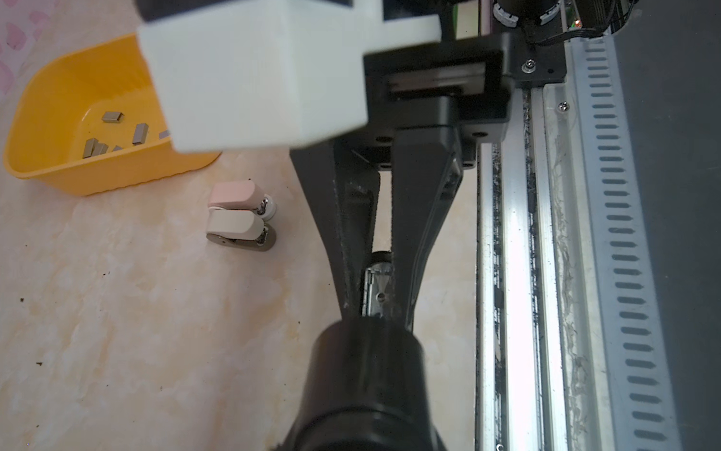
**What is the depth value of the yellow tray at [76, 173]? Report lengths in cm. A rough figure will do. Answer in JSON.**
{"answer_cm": 34}

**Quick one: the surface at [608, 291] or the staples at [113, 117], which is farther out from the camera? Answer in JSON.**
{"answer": "staples at [113, 117]"}

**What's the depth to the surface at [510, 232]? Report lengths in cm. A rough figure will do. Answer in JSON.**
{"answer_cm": 29}

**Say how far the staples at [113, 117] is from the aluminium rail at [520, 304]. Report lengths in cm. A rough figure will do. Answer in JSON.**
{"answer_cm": 53}

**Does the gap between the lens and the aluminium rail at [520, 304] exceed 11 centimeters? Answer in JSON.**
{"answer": true}

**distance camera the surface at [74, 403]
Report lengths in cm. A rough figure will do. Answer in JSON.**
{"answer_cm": 30}

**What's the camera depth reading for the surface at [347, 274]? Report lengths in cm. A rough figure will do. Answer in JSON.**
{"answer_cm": 14}

